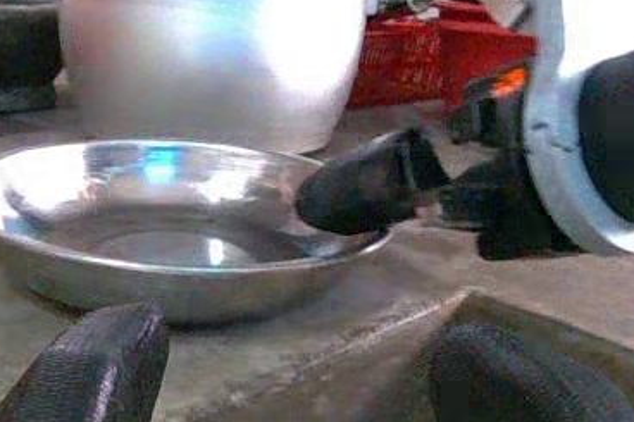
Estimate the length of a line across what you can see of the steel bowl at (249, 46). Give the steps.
Actual size ≈ 19.3 cm
Opposite edges: (60, 27), (357, 57)
Size in pixels = √((357 - 60)² + (57 - 27)²) = 299 px
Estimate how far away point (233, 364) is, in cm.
21.1
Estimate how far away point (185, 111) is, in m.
0.422
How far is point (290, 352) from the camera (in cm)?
22.0
